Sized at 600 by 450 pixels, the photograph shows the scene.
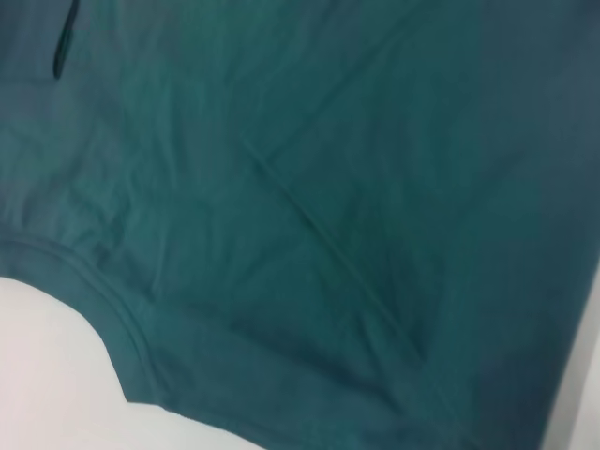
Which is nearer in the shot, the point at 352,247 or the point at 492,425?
the point at 492,425

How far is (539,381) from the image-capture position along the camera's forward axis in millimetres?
197

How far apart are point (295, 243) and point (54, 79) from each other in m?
0.208

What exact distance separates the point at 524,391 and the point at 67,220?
258 mm

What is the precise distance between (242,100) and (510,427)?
186 mm

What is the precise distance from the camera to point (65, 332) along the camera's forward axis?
0.318m

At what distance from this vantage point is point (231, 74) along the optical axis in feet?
0.941

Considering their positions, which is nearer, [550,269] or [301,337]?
[550,269]

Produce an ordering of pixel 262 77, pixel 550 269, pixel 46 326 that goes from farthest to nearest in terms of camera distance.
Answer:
1. pixel 46 326
2. pixel 262 77
3. pixel 550 269

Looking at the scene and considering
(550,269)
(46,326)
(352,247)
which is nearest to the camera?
(550,269)

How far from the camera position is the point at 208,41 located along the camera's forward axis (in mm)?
298

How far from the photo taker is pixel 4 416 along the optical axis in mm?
332

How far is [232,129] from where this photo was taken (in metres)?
0.280

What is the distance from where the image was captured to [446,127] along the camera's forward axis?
226 millimetres

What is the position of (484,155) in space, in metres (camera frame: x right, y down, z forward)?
(0.068, -0.027, 0.217)

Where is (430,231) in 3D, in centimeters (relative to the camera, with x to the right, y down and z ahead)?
(4.9, 0.2, 22.3)

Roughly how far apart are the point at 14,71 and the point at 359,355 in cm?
29.9

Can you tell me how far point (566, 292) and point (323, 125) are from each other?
121 mm

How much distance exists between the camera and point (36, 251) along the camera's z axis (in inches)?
13.39

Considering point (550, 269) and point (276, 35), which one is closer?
point (550, 269)

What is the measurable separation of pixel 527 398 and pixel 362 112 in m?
0.130

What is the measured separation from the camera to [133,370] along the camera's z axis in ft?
0.944

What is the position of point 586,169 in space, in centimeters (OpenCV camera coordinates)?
(9.7, -2.0, 19.9)
